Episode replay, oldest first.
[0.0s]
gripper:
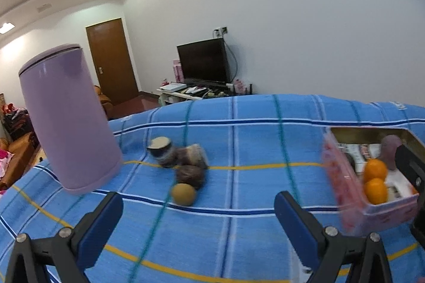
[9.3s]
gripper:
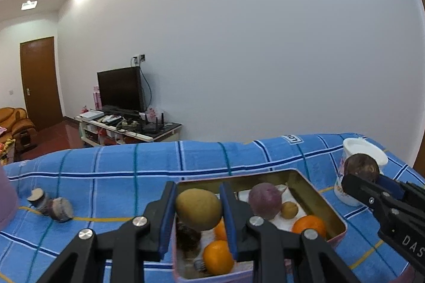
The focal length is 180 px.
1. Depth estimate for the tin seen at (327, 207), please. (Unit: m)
0.187 meters
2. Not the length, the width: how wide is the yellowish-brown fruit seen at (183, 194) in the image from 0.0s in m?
0.029 meters
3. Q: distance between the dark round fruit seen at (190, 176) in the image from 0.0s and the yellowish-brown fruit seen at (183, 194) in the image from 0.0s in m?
0.026 meters
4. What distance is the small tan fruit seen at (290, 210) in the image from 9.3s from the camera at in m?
0.224 meters
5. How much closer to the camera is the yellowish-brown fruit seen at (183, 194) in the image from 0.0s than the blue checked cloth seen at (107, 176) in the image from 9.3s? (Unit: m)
0.079 meters
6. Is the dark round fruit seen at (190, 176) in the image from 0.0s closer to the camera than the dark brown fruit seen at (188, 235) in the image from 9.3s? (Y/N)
N
